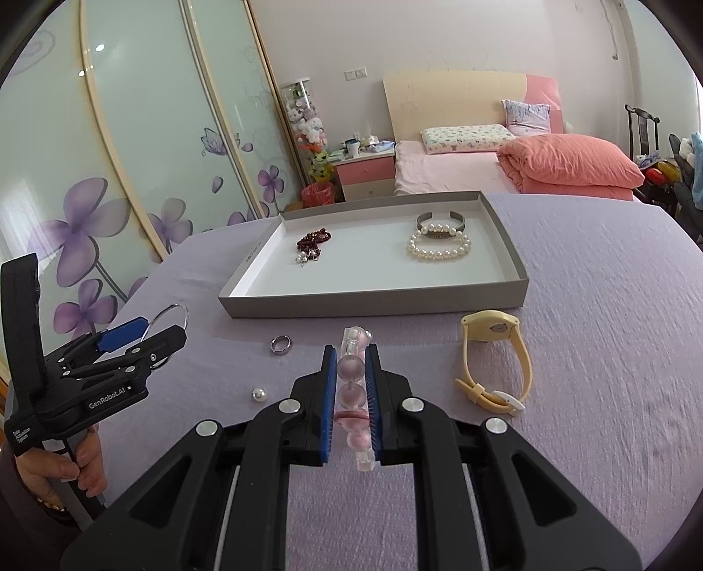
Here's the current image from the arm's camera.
camera range gap the spot at (440, 67) over the spot at (215, 113) (inches)	10.8
the spot at (466, 109) observed depth (inches)	63.9
estimated 3D distance, the spot at (292, 332) to the spot at (440, 67) (inches)	88.2
distant one of the spot at (292, 332), the spot at (262, 446)	spot at (292, 332)
the spot at (430, 412) or the spot at (198, 376) farther away	spot at (198, 376)
direct distance the spot at (215, 113)–the spot at (466, 109) (inches)	69.6
